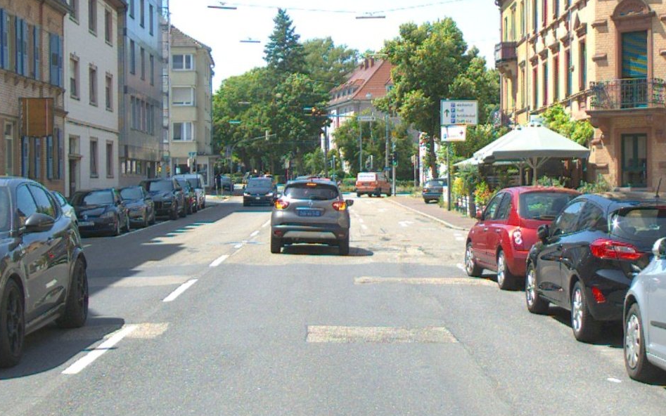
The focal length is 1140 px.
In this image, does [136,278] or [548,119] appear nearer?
[136,278]

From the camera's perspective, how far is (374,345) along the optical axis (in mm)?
11006

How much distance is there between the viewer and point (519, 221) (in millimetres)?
17043

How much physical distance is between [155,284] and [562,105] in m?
32.6

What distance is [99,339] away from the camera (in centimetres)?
1122

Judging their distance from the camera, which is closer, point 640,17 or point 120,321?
point 120,321

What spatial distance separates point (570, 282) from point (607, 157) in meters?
30.4

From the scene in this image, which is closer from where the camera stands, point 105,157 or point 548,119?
point 548,119

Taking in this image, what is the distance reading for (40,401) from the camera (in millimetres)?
7976

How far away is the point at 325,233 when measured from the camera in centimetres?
2424

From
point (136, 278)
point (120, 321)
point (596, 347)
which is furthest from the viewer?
point (136, 278)

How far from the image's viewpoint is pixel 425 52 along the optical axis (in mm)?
79500

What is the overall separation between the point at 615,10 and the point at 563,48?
22.8 ft

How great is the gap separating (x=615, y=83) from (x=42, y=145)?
20.7 m

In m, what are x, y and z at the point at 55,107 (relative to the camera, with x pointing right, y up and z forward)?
(-9.37, 3.26, 38.54)

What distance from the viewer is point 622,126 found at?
40134 millimetres

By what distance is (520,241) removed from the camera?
55.9 ft

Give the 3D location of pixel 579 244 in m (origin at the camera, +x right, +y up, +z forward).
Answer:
(2.42, -0.34, 11.15)

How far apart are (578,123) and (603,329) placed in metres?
33.0

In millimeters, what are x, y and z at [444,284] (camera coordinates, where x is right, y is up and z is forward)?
(1729, -1130, 17709)

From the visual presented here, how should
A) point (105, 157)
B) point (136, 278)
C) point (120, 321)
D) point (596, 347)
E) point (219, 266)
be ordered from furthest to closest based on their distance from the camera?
point (105, 157), point (219, 266), point (136, 278), point (120, 321), point (596, 347)

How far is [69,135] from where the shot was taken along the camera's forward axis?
45136 mm

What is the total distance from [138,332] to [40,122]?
28308mm
